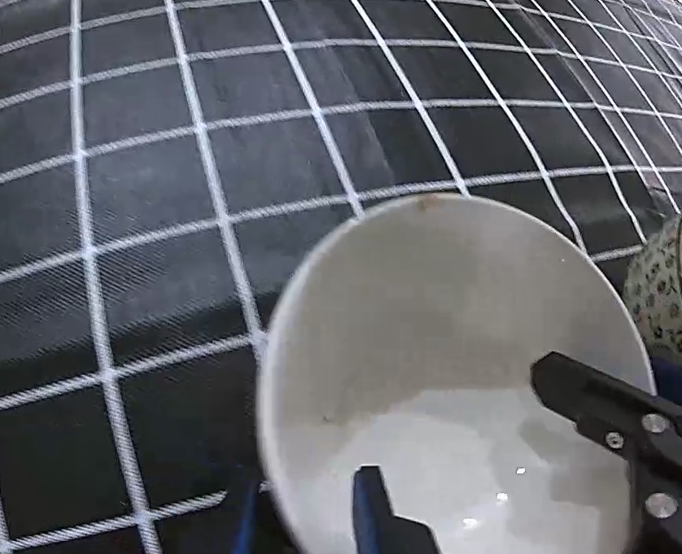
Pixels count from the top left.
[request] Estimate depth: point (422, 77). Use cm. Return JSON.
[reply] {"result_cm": 23.2}
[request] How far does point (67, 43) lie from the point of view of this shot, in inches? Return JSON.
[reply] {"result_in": 7.9}
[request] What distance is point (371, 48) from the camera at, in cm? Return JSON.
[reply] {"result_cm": 23.4}
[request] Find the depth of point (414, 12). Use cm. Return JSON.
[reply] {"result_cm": 25.8}
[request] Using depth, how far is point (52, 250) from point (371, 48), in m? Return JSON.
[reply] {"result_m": 0.176}
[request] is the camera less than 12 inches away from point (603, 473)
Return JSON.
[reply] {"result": true}
